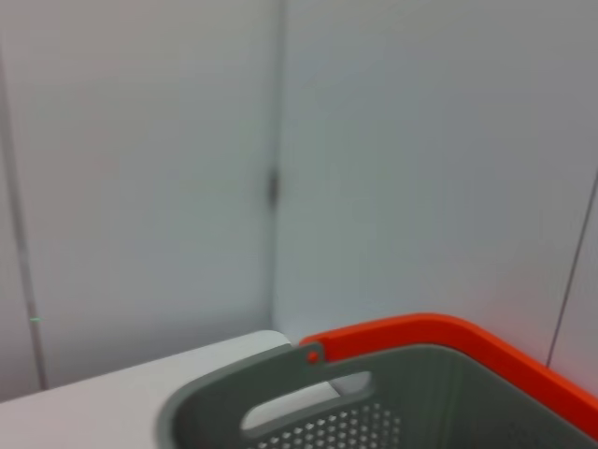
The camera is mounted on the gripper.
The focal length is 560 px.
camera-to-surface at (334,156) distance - 620 mm
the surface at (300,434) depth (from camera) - 442 mm
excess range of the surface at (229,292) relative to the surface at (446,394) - 298 mm
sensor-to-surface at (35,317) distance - 673 mm
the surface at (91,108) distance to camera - 600 mm
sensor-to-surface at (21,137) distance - 587 mm
